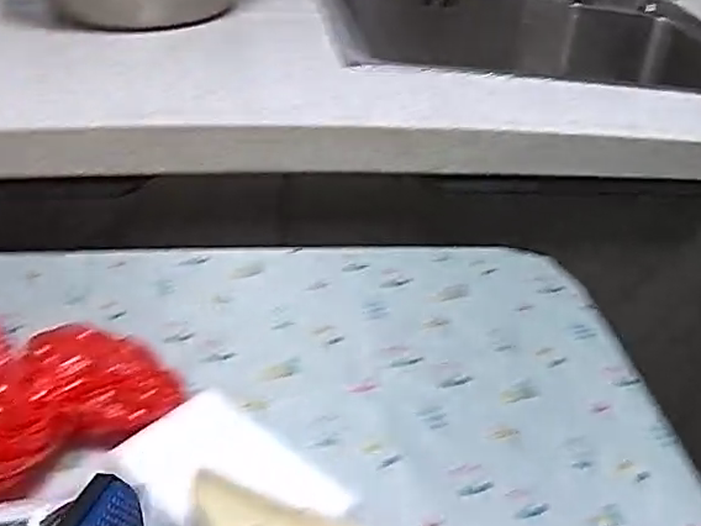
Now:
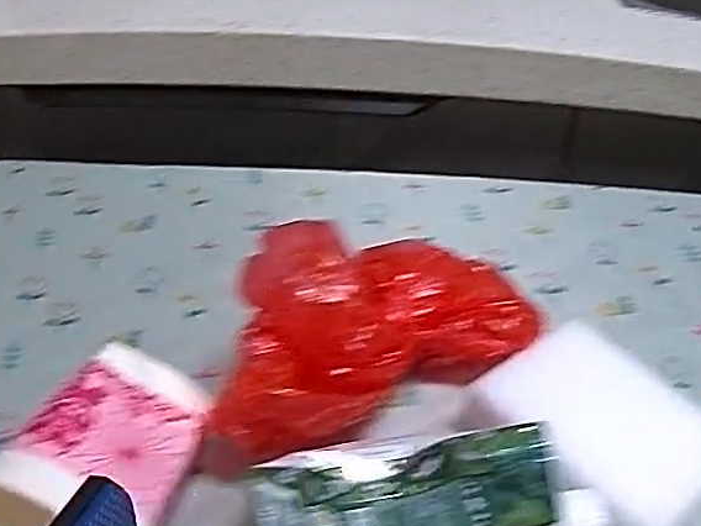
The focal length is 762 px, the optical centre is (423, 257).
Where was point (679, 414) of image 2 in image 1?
[293, 473]
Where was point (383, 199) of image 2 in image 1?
[89, 278]
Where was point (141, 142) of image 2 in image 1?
out of view
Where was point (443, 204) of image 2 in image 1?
[141, 279]
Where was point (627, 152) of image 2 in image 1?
[343, 210]
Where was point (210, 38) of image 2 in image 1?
out of view
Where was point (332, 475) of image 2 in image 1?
out of view
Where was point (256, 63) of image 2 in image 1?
out of view
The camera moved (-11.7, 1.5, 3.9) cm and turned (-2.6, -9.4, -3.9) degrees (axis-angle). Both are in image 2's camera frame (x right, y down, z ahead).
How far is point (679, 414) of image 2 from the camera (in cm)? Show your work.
Same point in image 1: (293, 473)
Lens distortion: too large to triangulate
Estimated depth ≈ 30.0 cm
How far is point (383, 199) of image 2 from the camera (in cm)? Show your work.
Same point in image 1: (89, 278)
Lens distortion: too large to triangulate
Estimated depth ≈ 45.9 cm
